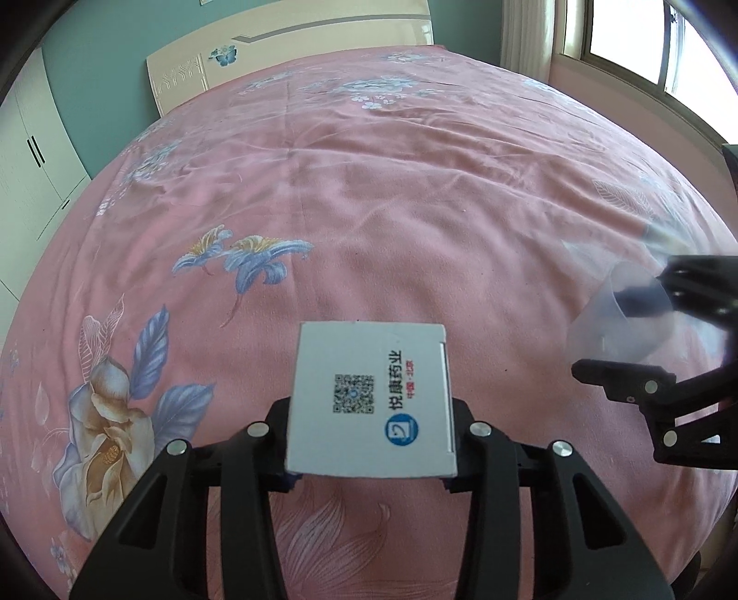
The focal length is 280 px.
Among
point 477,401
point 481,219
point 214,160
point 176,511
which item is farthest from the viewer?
point 214,160

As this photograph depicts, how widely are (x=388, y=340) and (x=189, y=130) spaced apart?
0.921 m

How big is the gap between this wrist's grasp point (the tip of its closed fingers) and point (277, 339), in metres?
0.070

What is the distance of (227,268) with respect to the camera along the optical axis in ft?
0.652

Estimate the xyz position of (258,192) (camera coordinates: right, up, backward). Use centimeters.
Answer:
(-12.1, 12.2, -26.6)

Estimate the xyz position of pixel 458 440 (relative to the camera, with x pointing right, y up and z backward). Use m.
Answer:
(0.026, -0.040, -0.075)

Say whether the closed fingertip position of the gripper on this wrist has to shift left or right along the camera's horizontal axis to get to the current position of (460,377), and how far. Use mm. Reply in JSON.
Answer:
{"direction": "right", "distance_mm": 49}

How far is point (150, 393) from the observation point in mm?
149

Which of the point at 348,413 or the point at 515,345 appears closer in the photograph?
the point at 348,413

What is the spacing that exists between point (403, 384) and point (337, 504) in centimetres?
9.2

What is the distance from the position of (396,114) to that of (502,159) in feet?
0.669

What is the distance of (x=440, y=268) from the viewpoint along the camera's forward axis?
189mm

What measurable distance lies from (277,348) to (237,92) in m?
1.219

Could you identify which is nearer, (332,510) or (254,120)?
(332,510)

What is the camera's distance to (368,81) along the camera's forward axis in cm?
56.8

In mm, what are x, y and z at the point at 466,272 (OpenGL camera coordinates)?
(65, 24, -186)

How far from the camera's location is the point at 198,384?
0.499 feet

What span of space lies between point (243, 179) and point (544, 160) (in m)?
0.369

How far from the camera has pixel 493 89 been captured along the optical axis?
0.498 meters

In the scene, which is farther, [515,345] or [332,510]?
[515,345]

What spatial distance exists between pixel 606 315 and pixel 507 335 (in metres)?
0.070

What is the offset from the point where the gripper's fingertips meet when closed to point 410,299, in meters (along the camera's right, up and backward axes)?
(0.025, 0.039, -0.047)

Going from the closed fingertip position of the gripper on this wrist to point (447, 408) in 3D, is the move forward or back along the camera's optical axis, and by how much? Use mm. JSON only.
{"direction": "back", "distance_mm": 62}

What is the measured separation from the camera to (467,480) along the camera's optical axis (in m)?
0.064

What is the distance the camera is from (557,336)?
15.4cm

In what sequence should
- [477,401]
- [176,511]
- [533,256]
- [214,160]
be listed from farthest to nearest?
[214,160], [533,256], [477,401], [176,511]

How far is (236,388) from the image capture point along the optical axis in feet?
0.494
